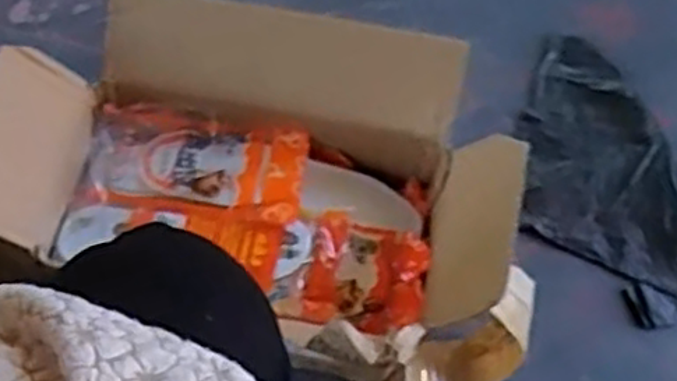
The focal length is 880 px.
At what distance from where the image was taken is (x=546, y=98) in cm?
90.7

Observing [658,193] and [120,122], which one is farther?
[658,193]

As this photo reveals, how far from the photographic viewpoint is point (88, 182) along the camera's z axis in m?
0.686

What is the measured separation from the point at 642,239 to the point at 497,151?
0.963 feet

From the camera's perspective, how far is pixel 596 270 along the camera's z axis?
0.826 m

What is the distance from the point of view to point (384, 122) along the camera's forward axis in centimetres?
67.8

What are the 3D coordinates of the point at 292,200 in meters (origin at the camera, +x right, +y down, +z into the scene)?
(-0.036, 0.008, 0.682)

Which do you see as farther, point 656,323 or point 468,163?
point 656,323

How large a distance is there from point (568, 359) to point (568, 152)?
0.694ft

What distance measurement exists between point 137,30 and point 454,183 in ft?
0.866

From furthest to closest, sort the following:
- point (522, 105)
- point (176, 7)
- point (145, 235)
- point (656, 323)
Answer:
point (522, 105) > point (656, 323) > point (176, 7) > point (145, 235)

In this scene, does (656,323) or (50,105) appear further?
(656,323)

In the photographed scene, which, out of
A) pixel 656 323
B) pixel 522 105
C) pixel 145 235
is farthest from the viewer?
pixel 522 105

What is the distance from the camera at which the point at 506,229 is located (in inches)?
22.71

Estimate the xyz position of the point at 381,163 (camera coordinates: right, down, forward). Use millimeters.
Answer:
(35, -22, 721)

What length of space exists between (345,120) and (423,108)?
0.061 meters

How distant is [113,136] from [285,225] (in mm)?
158

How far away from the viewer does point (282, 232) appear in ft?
2.211

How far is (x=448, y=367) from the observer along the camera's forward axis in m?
0.787

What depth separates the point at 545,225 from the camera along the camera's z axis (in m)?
0.842

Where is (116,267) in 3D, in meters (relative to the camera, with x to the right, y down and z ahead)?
(-0.100, 0.035, 0.395)

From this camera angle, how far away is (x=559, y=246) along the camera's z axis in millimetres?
830

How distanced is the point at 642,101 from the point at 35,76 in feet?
1.944
